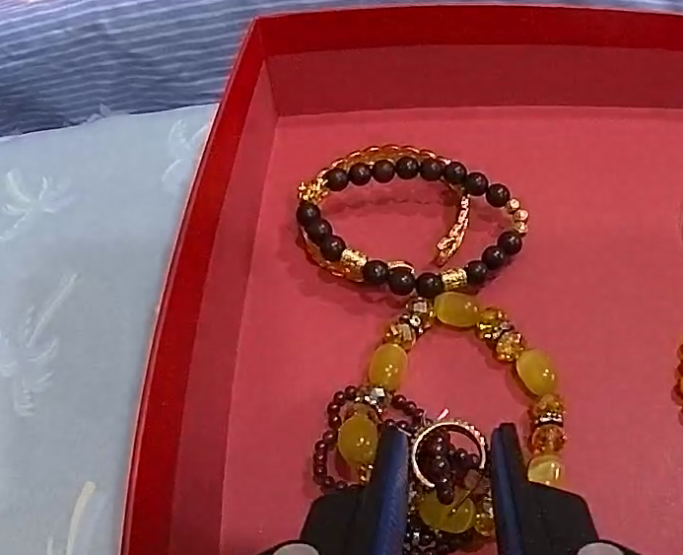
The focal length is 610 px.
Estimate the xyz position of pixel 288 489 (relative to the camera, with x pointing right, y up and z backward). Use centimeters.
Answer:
(-1.6, -5.6, -15.6)

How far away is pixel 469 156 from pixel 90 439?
165 millimetres

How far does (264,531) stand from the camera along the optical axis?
149 mm

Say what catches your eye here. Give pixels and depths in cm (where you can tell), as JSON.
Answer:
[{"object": "yellow gem bracelet", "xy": [525, 371]}, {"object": "small gold hoop earring", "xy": [463, 429]}, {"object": "red tray", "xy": [180, 336], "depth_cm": 14.2}]

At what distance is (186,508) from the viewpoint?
134mm

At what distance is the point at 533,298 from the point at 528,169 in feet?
0.188

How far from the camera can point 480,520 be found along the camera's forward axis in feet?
0.439

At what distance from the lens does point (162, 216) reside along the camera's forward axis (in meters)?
0.226

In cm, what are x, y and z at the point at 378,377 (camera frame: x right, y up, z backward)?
(1.0, -2.7, -16.6)

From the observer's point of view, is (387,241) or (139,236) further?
(139,236)

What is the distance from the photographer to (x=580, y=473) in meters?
0.146

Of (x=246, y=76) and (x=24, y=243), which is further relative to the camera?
(x=24, y=243)

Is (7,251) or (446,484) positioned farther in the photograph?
(7,251)

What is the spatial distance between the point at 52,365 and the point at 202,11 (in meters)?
0.182

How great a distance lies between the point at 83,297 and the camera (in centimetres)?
20.7

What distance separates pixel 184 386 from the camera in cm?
14.2

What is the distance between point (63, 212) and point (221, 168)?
10.1cm

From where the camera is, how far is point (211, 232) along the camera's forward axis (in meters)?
0.168
